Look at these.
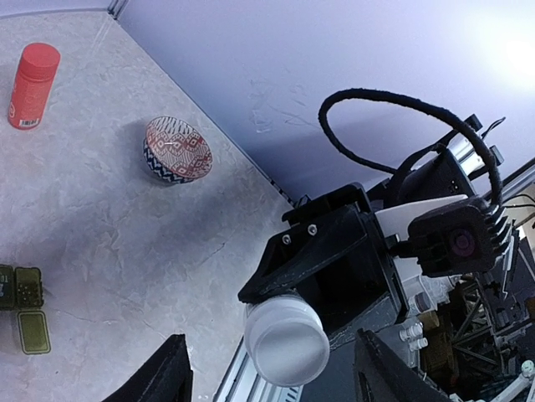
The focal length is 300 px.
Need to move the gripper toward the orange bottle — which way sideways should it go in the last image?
left

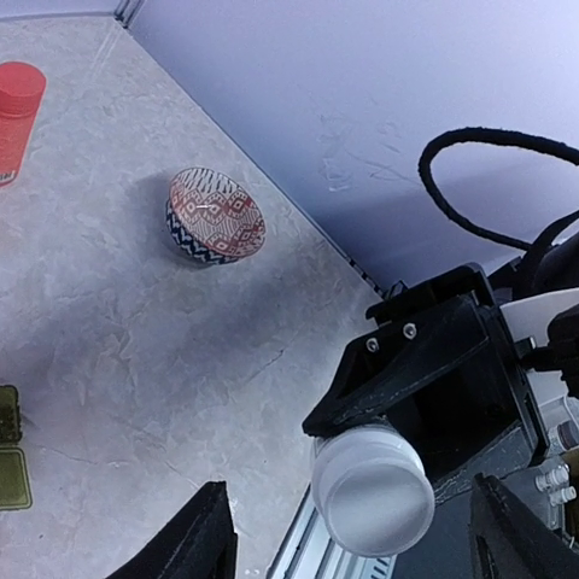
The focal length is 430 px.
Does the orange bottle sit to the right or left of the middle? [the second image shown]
left

